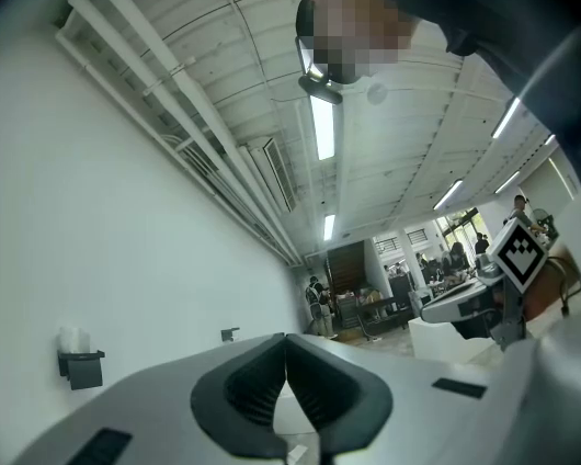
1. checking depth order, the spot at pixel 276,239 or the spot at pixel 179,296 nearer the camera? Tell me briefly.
The spot at pixel 179,296, I think.
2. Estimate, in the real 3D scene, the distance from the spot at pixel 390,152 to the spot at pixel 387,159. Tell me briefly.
0.13 metres
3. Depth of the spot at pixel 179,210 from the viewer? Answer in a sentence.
It's 1.25 metres away.
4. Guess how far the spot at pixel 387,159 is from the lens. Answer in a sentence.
The camera is 2.41 metres from the spot at pixel 387,159.
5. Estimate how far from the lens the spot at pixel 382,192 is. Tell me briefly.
About 3.11 metres.
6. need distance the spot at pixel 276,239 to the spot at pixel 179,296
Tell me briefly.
Looks like 2.44 metres.
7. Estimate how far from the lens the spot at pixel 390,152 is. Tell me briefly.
2.30 metres.
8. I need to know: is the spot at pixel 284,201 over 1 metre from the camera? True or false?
True
